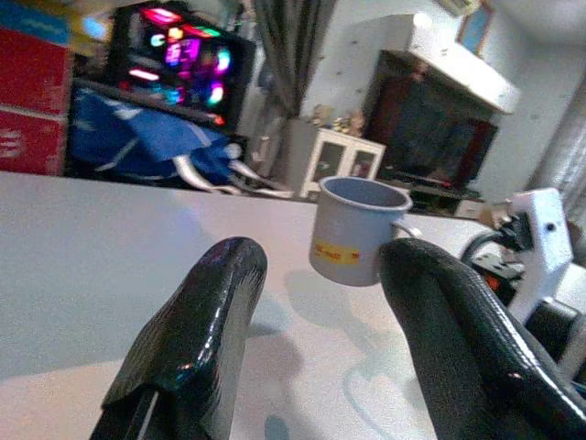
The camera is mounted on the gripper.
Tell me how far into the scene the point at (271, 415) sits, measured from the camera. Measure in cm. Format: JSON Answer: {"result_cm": 24.4}
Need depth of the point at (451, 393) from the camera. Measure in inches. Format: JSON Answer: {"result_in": 2.6}
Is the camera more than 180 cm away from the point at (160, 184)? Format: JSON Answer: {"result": false}
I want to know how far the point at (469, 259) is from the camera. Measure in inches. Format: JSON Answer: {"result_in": 8.8}
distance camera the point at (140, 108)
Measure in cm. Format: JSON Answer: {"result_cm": 79.1}
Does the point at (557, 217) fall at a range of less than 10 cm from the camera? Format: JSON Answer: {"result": false}
